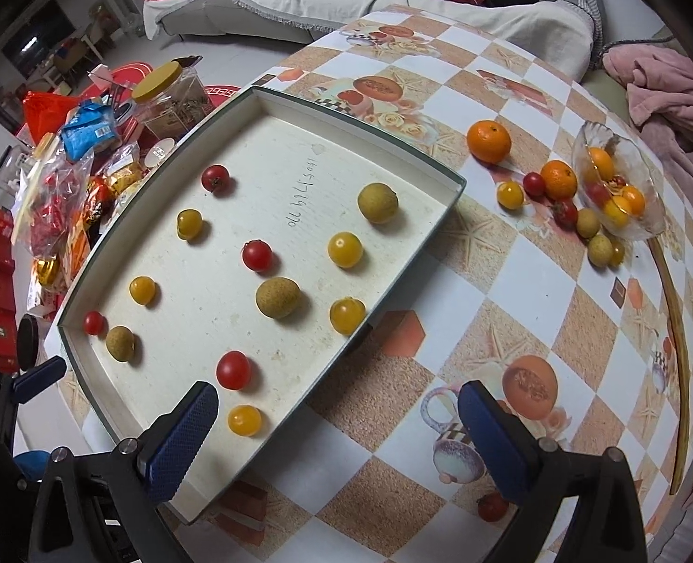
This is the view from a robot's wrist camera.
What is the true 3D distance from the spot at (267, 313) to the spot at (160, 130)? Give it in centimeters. About 50.3 centimeters apart.
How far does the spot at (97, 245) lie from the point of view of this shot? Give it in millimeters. I'd say 173 millimeters.
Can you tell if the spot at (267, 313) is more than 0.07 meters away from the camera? Yes.
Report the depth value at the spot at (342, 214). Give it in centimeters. Approximately 19.8 centimeters.
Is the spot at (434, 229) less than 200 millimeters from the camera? Yes.
